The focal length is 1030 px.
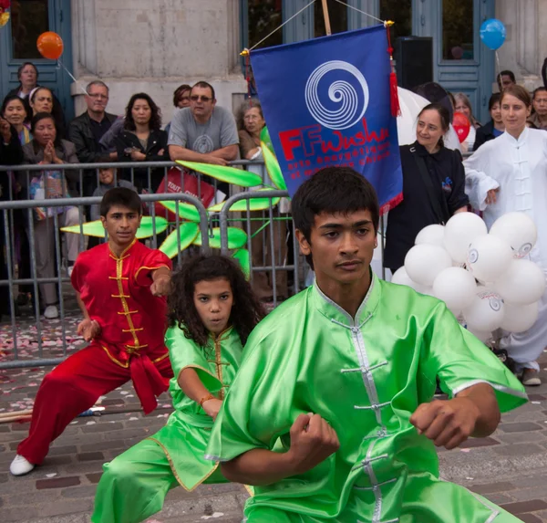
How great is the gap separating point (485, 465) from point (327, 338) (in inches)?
103

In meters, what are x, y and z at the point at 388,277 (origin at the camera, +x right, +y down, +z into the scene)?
(0.86, 0.11, 7.60)

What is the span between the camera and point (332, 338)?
9.11 ft

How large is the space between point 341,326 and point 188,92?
791cm

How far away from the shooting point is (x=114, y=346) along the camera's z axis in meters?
5.38

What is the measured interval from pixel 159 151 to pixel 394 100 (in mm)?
3078

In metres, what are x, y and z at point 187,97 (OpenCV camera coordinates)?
(-0.87, -1.66, 10.38)

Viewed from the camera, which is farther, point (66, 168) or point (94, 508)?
point (66, 168)

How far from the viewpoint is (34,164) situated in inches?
354

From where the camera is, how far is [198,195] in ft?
29.7

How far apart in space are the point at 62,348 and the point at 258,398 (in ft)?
17.9

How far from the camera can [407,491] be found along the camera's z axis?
112 inches

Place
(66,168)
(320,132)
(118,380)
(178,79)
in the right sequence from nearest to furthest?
(118,380) → (320,132) → (66,168) → (178,79)

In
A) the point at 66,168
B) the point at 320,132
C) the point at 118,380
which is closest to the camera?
the point at 118,380

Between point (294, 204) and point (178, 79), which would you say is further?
point (178, 79)

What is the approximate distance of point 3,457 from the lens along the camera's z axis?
18.0 feet

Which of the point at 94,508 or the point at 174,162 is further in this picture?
the point at 174,162

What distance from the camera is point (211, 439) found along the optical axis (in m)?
2.71

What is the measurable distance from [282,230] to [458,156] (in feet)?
6.17

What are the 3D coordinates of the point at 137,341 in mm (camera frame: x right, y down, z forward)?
(-712, 419, 5355)

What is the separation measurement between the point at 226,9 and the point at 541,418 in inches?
333

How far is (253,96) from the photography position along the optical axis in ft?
40.7

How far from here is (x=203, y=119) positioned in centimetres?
918
